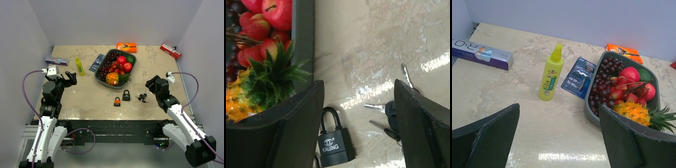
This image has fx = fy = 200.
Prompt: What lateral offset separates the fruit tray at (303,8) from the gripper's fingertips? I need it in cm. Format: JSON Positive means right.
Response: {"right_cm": -9.4}

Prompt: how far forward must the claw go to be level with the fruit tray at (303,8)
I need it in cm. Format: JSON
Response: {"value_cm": 19.3}

